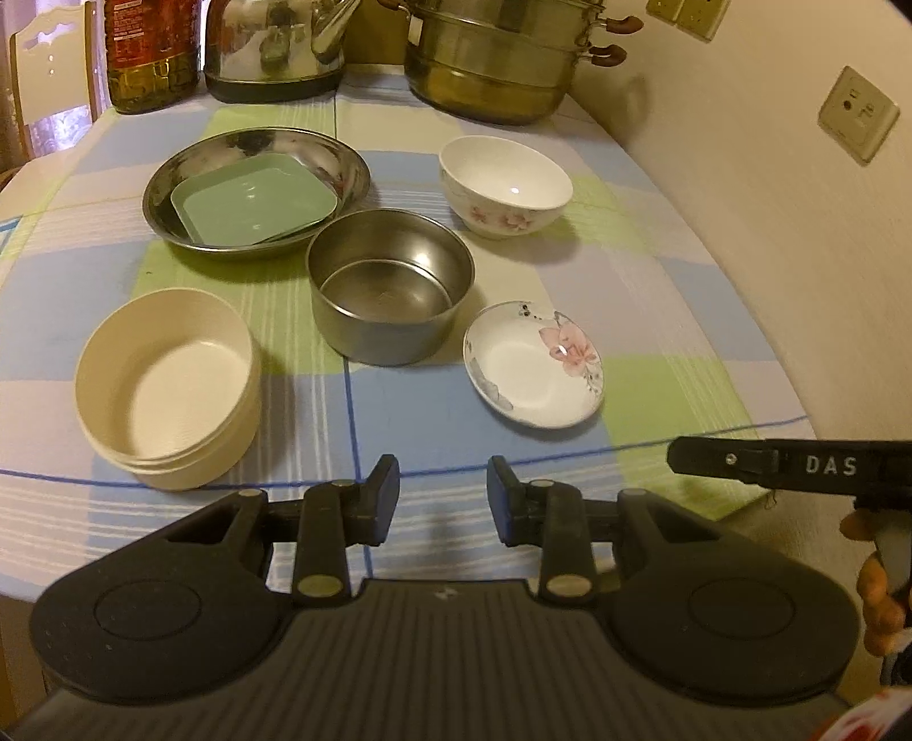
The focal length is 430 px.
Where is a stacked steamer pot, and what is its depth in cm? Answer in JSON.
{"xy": [502, 57], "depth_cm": 44.8}
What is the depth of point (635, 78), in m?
0.558
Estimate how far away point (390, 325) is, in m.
0.246
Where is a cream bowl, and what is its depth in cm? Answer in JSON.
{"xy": [169, 388], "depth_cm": 23.8}
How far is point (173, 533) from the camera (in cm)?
6.9
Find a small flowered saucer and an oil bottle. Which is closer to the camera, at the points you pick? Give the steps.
Small flowered saucer: pixel (533, 365), depth: about 30.8 cm
Oil bottle: pixel (151, 55), depth: about 36.4 cm
Comparison: 30.8 < 36.4
Closer to the camera: small flowered saucer
